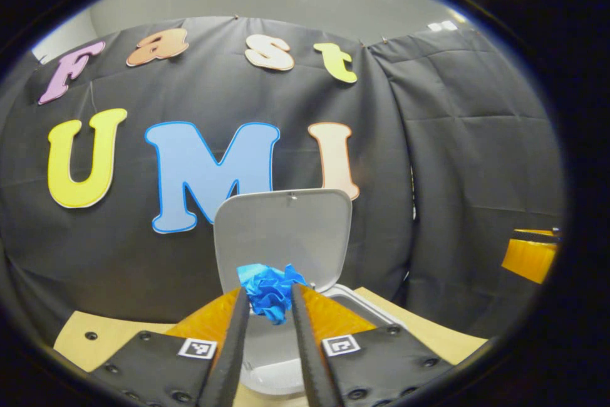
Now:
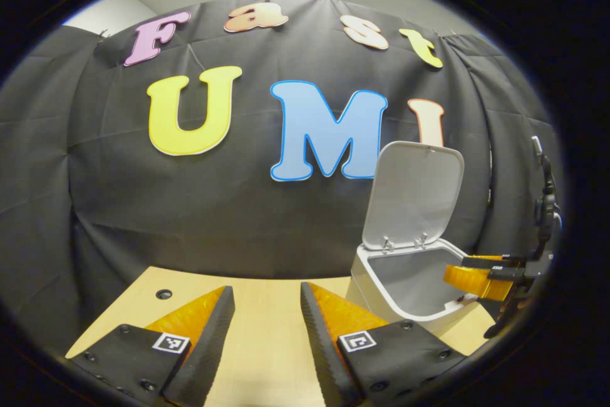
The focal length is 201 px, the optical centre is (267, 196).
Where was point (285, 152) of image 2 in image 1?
[164, 203]
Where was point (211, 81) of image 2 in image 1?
[98, 126]
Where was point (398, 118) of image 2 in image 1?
[296, 148]
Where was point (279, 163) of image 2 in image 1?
[160, 215]
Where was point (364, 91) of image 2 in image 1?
[252, 123]
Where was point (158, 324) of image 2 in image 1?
on the gripper
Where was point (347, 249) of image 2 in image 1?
hidden
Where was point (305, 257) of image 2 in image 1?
hidden
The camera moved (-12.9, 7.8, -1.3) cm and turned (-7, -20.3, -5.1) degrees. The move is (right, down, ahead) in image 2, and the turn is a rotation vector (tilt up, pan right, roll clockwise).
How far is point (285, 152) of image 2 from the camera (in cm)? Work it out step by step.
Same point in image 1: (164, 203)
Lens distortion: too large to triangulate
Depth ~ 52.8 cm
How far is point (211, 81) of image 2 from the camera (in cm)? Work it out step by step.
Same point in image 1: (98, 126)
Lens distortion: too large to triangulate
Depth ~ 50.8 cm
